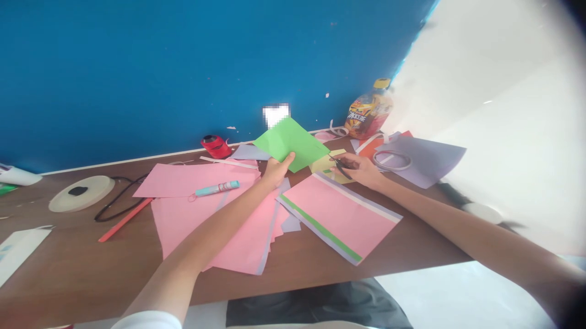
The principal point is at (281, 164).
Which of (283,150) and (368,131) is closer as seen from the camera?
(283,150)

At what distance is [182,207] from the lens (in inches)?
14.33

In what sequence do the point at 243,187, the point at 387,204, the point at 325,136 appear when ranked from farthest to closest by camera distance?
1. the point at 325,136
2. the point at 243,187
3. the point at 387,204

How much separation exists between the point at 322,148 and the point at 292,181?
13.6 centimetres

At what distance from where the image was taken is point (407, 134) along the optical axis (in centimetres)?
39.5

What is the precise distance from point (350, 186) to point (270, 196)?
20.1cm

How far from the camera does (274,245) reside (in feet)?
0.92

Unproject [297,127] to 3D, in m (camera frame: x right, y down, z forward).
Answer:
(0.038, -0.115, 0.334)

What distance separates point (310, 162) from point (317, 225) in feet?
0.62

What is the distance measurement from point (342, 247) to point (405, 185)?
0.811 ft

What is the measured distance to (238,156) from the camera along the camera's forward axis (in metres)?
0.48

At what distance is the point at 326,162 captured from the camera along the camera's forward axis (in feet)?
1.34

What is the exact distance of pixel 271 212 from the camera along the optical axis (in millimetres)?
325

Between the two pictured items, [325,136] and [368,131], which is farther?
[325,136]

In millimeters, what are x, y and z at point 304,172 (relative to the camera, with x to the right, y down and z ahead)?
(64, 29, 397)

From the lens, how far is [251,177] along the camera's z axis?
0.41 m

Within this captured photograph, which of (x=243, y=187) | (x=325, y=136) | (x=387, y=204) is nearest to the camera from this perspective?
(x=387, y=204)

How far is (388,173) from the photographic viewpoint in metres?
0.37

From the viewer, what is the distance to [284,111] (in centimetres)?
40.5

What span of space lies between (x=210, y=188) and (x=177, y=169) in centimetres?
16.9

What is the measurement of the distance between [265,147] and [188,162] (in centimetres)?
30.7

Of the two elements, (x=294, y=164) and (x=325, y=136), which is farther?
(x=325, y=136)

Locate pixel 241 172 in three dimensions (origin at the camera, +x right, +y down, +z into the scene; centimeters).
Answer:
(-11.5, 3.1, 42.2)
